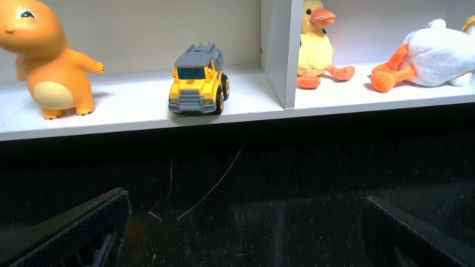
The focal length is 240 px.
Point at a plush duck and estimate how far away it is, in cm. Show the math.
Position in the image: (433, 61)
Edges: (421, 29), (426, 86)
Apparent size = √((426 − 421)² + (86 − 29)²) = 57 px
Real size ≈ 7.5 cm
Distance = focal length × real size ÷ apparent size = 240 × 7.5 ÷ 57 = 31.6 cm
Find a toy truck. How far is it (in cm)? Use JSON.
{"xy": [200, 86], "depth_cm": 26.8}
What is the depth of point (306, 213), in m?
0.277
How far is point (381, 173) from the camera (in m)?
0.324
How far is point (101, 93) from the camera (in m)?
0.377
